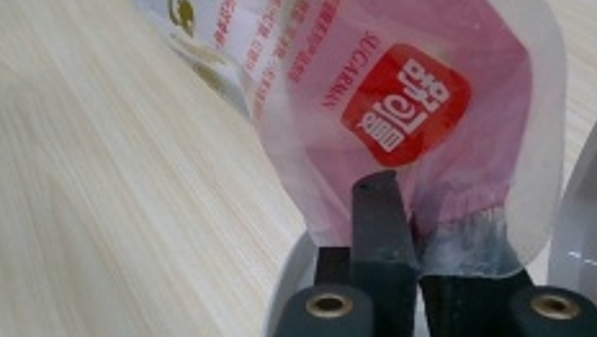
How far is the pouch at (397,55) from me, looking through this camera?
(a) 0.187 m
(b) 0.096 m
(b) 0.096 m
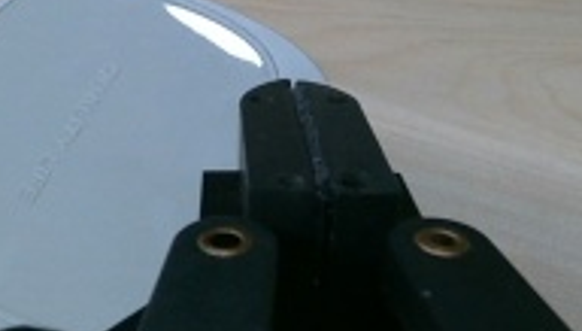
How far is the surface at (62,238) from me, looking through this camera?
(a) 0.249 m
(b) 0.161 m
(b) 0.161 m
